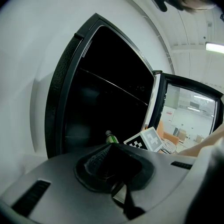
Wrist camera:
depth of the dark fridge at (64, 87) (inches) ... 3.7
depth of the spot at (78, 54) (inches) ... 3.5
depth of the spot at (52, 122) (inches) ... 3.7
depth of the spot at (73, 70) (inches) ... 3.7
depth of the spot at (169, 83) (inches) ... 9.8
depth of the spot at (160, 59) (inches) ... 40.4
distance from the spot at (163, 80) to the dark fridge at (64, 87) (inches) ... 14.9
